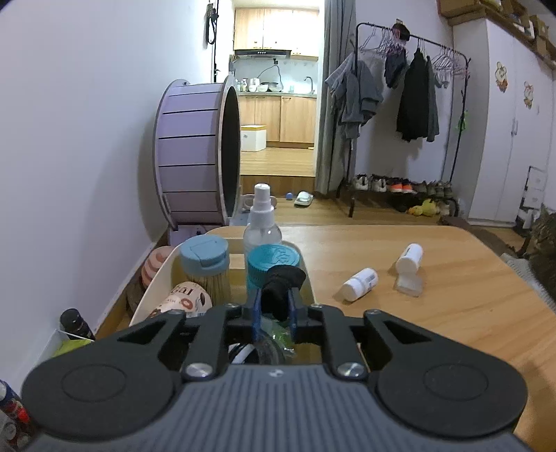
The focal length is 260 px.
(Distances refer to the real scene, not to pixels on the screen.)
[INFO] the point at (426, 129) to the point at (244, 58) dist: 9.7 ft.
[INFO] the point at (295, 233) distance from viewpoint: 1.5 ft.
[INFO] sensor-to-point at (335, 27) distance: 4.9 ft.
